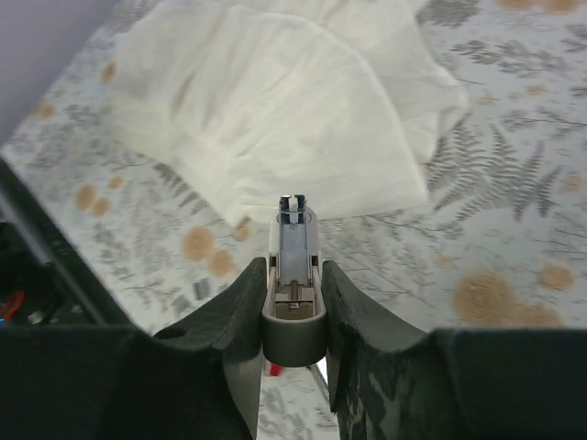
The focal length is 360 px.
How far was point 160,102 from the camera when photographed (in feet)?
1.42

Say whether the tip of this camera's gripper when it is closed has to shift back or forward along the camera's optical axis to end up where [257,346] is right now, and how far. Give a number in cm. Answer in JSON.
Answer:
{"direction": "back", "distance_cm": 4.4}

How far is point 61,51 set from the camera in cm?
65.1

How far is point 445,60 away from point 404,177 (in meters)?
0.15

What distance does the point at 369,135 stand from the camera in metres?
0.33

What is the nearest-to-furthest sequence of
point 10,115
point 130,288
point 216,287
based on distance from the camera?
point 216,287 < point 130,288 < point 10,115

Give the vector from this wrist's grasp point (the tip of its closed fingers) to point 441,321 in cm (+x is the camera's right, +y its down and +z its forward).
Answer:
(12.0, 6.1, 14.4)

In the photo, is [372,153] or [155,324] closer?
[372,153]

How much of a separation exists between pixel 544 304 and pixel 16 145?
768 millimetres

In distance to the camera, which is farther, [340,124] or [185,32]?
[185,32]

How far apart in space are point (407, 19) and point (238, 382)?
0.39 m

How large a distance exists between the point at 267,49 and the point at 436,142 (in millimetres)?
223

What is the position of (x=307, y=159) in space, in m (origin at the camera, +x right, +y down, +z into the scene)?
(0.011, -0.062, 0.349)

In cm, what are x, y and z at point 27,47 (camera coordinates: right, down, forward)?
(-46.5, -30.5, 61.3)

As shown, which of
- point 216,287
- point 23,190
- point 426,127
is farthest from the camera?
point 23,190

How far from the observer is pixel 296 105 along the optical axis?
1.211 feet

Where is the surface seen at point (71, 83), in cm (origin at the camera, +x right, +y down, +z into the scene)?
(-38.4, -23.9, 60.4)

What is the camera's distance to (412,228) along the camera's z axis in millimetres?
326

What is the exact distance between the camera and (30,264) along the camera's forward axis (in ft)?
1.57

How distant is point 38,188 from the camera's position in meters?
0.54

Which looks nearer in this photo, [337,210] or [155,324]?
[337,210]

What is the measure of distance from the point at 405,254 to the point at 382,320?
0.25 m

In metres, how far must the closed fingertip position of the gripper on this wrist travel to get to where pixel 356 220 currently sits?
0.21

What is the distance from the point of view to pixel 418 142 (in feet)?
1.04

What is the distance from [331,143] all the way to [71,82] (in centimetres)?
52.1

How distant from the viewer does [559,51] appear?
0.33 meters

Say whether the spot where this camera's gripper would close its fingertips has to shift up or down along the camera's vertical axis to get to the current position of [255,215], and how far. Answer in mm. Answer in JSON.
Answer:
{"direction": "up", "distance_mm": 27}
